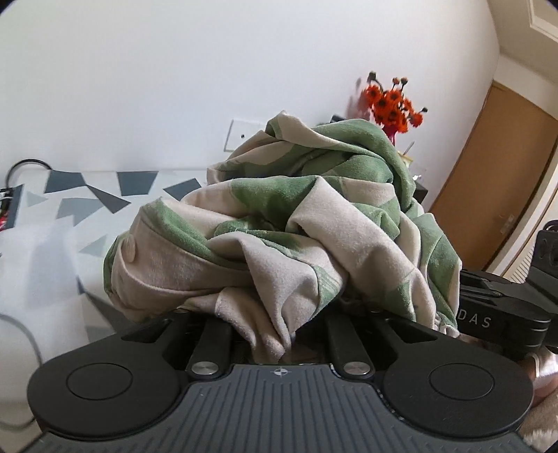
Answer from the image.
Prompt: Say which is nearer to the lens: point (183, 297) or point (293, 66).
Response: Point (183, 297)

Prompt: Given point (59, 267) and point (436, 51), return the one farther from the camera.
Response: Point (436, 51)

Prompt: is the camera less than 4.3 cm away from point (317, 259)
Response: No

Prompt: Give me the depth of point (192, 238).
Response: Approximately 8.7 cm

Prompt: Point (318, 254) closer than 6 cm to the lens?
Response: No

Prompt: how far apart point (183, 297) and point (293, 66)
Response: Approximately 75.0 cm

